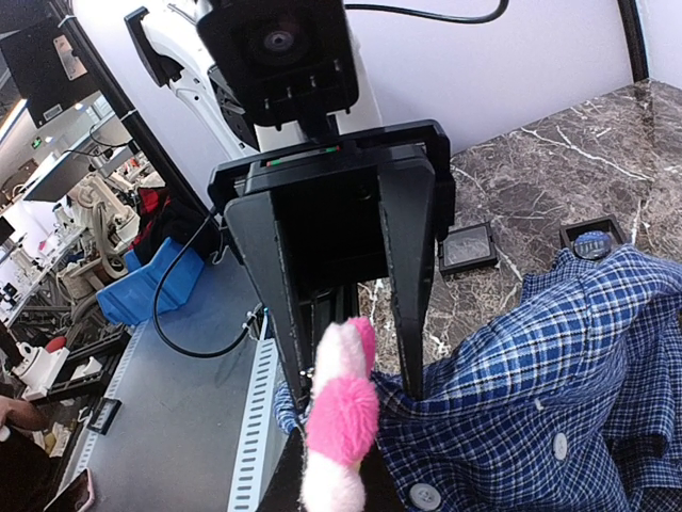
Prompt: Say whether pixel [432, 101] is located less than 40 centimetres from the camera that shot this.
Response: No.

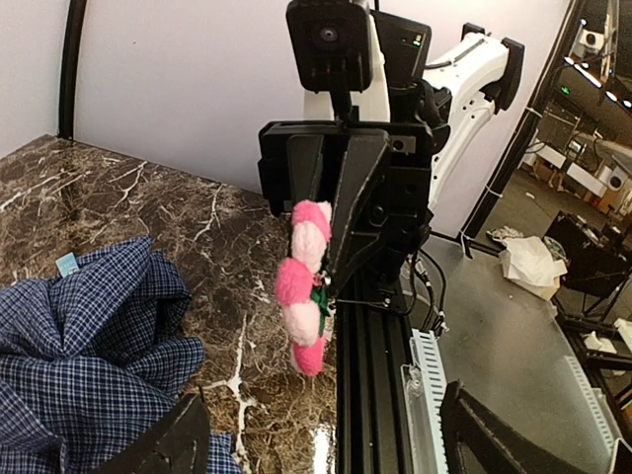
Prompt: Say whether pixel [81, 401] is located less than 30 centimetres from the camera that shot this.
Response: Yes.

